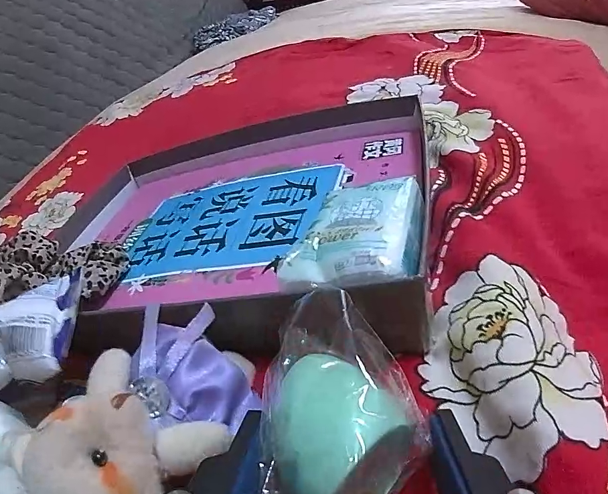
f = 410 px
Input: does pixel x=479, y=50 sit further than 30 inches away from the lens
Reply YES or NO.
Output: NO.
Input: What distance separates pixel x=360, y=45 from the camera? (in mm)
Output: Maybe 558 millimeters.
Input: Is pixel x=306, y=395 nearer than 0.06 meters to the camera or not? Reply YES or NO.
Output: NO.
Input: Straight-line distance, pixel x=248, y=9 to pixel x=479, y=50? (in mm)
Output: The distance is about 1599 millimeters.
